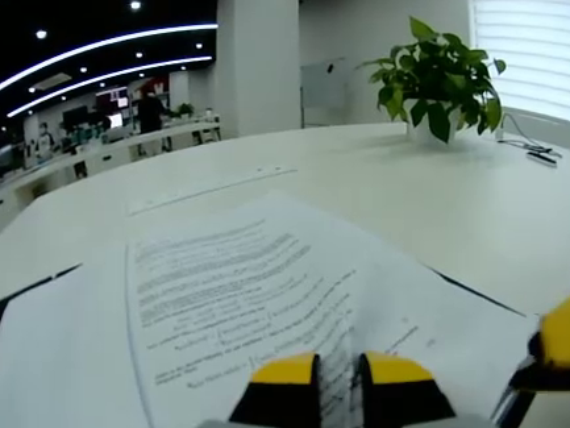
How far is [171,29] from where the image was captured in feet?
12.594

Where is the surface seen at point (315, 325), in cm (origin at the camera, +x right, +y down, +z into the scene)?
(1.4, 5.8, 13.6)

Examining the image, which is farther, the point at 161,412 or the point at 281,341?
the point at 281,341

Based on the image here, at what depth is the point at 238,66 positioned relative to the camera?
2.399 m

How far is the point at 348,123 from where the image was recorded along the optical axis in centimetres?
311.2

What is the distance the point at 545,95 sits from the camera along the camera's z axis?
1.214 metres

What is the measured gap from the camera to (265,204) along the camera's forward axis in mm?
307

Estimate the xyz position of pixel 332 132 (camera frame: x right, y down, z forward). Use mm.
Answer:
(161, -292, 948)

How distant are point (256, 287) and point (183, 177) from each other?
0.415 metres

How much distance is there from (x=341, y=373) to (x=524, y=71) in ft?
7.957

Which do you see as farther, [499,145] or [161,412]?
[499,145]

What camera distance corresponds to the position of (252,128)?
8.818 feet

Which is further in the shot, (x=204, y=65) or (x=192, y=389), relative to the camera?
(x=204, y=65)

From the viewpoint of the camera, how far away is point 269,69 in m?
2.552

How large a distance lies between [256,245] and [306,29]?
167.79 inches

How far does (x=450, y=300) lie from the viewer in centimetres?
13.3

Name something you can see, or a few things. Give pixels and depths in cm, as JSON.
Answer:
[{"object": "printed page", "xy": [232, 281], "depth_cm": 18.2}]

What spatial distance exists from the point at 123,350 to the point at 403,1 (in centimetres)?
320.9
